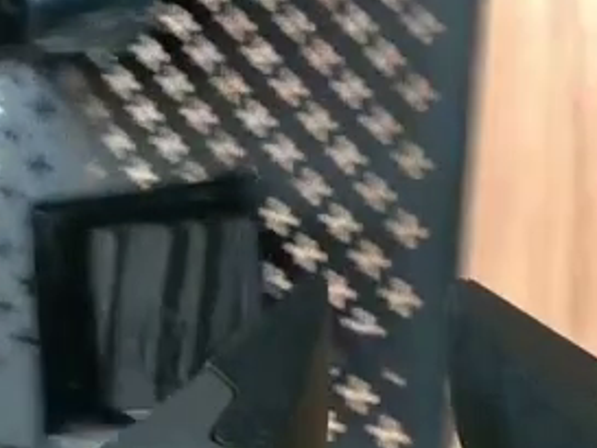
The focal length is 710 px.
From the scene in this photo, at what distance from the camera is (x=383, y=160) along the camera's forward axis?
16.7cm

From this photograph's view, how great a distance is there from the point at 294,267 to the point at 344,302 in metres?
0.015

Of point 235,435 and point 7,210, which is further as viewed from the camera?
point 7,210

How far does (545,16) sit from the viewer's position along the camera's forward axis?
28.3 cm

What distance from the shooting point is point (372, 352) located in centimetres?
16.8

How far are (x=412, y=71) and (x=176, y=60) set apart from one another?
2.46 inches

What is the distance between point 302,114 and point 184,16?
4.3 centimetres

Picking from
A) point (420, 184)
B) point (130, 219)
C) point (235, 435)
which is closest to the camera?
point (235, 435)

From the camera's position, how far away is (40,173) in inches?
7.85

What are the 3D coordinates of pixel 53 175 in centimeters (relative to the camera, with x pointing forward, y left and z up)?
(19.8, 6.7, 1.3)

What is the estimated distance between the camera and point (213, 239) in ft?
0.596

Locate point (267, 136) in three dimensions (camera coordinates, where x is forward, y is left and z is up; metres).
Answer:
(0.176, 0.007, 0.022)

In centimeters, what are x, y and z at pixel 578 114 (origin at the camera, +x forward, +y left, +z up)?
(27.9, -11.3, 4.4)

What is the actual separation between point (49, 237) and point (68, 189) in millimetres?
15

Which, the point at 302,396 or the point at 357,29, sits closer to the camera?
the point at 302,396

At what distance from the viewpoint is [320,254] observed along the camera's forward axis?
17.2 cm

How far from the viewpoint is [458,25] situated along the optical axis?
0.161m

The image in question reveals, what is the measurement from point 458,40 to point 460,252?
0.161ft

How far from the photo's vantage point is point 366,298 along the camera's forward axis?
169mm

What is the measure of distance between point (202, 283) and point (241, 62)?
0.057 m

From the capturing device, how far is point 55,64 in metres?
0.198

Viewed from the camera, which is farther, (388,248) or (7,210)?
(7,210)

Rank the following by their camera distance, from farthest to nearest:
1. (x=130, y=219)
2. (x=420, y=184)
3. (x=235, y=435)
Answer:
(x=130, y=219), (x=420, y=184), (x=235, y=435)
